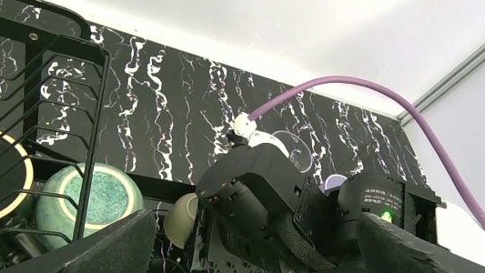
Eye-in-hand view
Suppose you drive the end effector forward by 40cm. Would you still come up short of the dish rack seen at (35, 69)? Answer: No
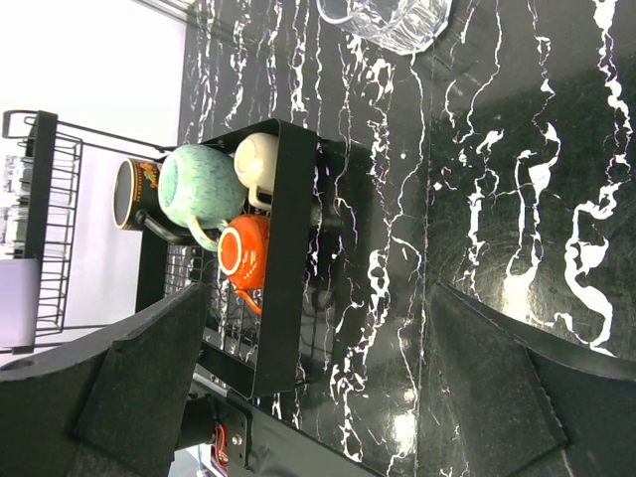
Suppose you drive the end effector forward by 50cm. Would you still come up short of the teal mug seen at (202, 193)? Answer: No
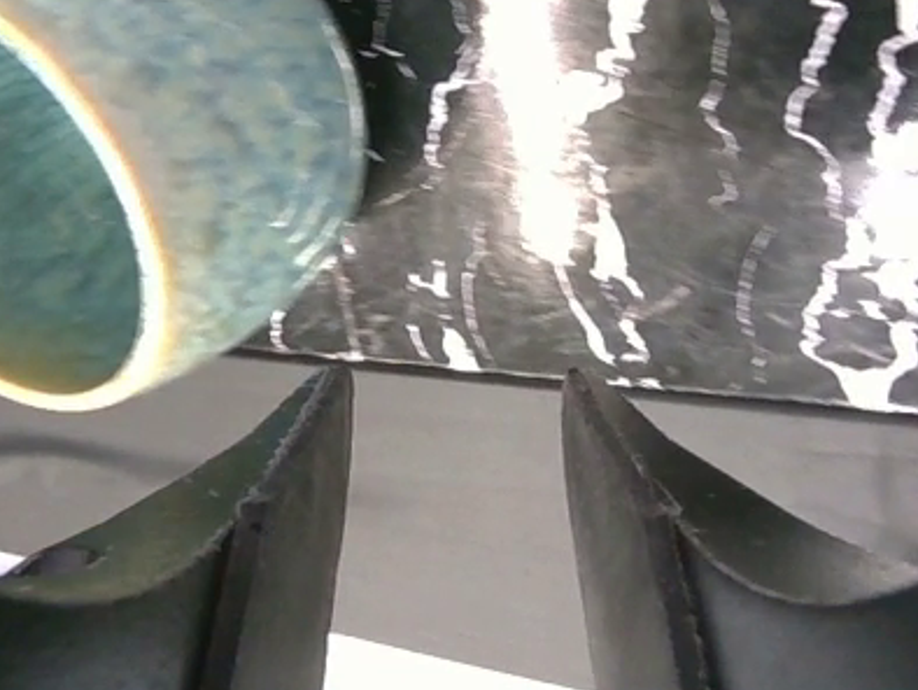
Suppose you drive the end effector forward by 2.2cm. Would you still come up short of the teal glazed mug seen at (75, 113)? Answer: Yes
